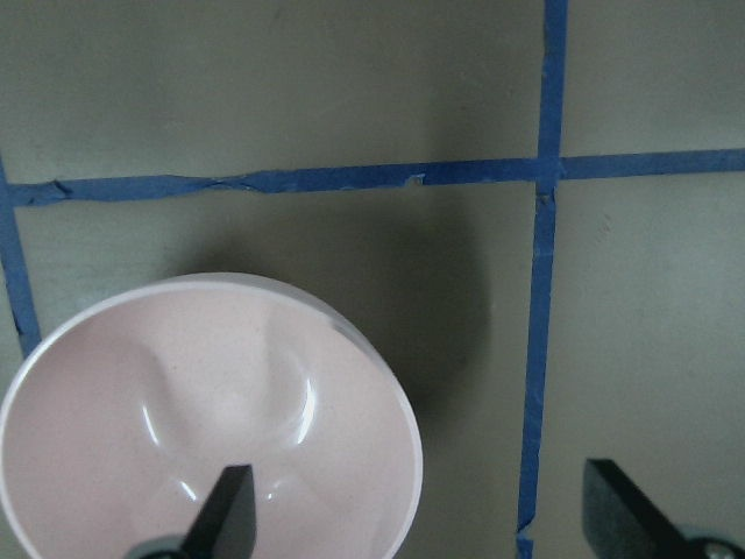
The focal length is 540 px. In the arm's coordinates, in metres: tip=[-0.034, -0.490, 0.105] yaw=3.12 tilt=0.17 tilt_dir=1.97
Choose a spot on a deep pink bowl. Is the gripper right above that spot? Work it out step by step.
Deep pink bowl: at (176, 395)
Spot straight below the gripper: (400, 412)
Offset right in the image ~ -0.100 m
Offset up in the image ~ -0.018 m, after correcting for the viewing angle (in raw pixels, the point is above the landing spot)
Image right, in the arm's axes = (cos(yaw), sin(yaw)) = (cos(3.12), sin(3.12)) = (-1.000, 0.022)
Image up, in the arm's axes = (-sin(yaw), cos(yaw)) = (-0.022, -1.000)
Move = offset right * image right + offset up * image up = -0.100 * (-1.000, 0.022) + (-0.018) * (-0.022, -1.000) = (0.100, 0.016) m
Target = tip + move = (-0.034, -0.490) + (0.100, 0.016) = (0.066, -0.474) m
Length of the move = sqrt(0.100**2 + 0.016**2) = 0.101 m
Lined up (within 0.02 m)? 0.101 >= 0.02, so no
